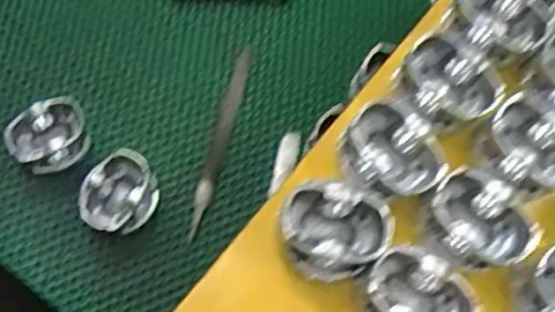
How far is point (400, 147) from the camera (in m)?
0.512
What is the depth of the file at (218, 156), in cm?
74.2
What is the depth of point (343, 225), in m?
0.493
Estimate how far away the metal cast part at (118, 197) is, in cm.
68.9
